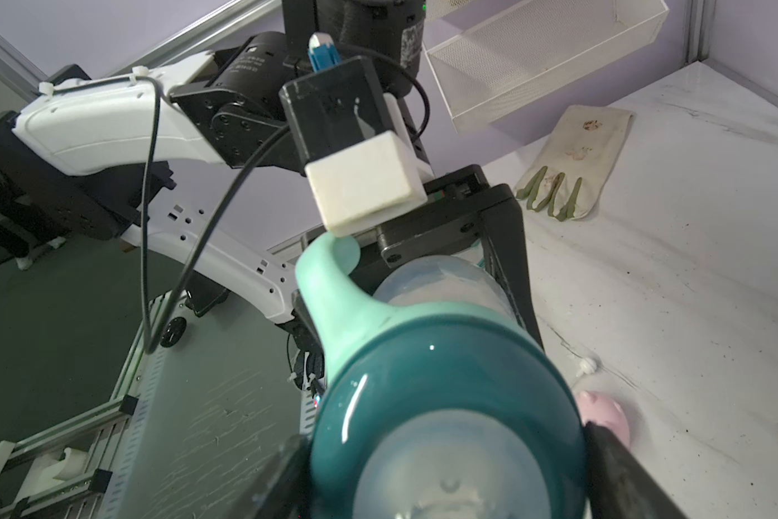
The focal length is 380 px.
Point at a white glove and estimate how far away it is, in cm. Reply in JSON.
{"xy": [563, 181], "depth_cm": 63.7}
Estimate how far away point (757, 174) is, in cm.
52.2
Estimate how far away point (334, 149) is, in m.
0.113
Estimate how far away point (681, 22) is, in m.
0.690
